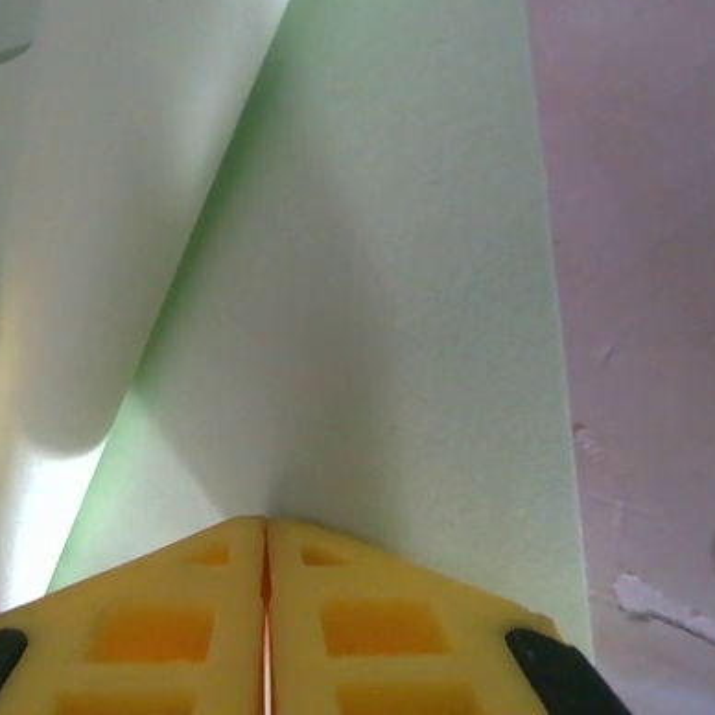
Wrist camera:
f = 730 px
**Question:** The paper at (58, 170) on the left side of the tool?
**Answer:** Yes

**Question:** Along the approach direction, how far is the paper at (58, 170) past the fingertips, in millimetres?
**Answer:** 19 millimetres

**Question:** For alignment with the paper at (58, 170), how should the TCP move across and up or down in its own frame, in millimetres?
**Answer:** 27 millimetres to the left and 45 millimetres up

